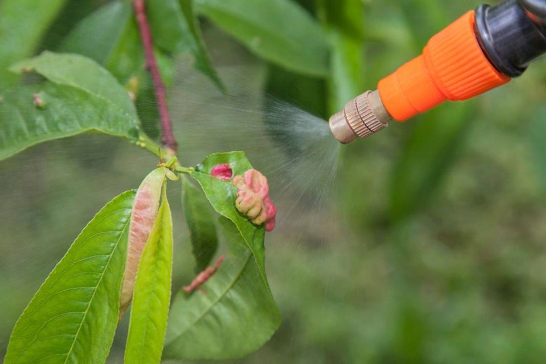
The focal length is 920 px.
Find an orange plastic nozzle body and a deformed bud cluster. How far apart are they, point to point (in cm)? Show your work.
Orange plastic nozzle body: pixel (440, 72), depth ≈ 38.8 cm
Deformed bud cluster: pixel (250, 195), depth ≈ 37.5 cm
Difference across the image ≈ 9.5 cm
Depth difference = 38.8 − 37.5 = 1.3 cm
Total distance = √(difference across the image² + depth difference²) = √(9.5² + 1.3²) = 9.6 cm
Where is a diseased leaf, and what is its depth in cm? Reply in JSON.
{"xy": [141, 227], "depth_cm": 37.1}
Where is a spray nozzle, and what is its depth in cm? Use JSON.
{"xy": [360, 117], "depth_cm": 39.5}
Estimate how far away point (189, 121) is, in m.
0.45
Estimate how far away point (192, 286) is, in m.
0.42
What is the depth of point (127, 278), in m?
0.37
